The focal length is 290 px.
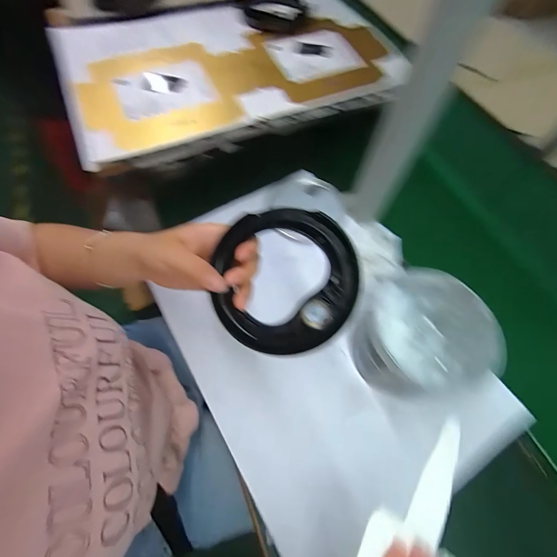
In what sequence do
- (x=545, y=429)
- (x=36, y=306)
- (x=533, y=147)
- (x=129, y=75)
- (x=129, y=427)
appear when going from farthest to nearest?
(x=533, y=147), (x=545, y=429), (x=129, y=75), (x=129, y=427), (x=36, y=306)

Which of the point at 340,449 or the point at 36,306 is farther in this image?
the point at 340,449

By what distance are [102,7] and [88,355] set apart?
1.990ft

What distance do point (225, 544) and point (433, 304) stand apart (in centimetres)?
105.0

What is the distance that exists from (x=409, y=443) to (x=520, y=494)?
0.146 metres

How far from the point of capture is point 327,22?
0.531 meters

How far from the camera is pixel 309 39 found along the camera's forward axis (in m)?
0.499

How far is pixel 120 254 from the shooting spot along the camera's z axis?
30.7 centimetres

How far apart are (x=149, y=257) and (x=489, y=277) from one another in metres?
0.597

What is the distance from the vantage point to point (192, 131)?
410mm

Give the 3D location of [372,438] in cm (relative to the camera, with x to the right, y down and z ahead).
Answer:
(11.3, 19.4, 35.0)

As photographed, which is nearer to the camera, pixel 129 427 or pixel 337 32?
pixel 129 427

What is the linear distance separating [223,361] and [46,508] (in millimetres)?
219

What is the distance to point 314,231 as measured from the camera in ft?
0.824

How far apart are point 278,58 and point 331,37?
0.111 metres

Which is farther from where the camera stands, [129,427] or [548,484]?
[548,484]

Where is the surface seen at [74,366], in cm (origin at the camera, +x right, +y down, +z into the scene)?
(-16.1, 6.9, 22.8)

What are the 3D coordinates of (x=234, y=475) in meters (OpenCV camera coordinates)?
(-0.074, 0.332, 0.486)

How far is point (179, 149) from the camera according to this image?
0.406 m

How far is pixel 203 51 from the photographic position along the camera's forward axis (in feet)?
1.531

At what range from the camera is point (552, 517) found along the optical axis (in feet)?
1.052

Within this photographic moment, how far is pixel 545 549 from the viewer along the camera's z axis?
309mm

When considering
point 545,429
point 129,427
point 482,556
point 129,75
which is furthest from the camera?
point 545,429
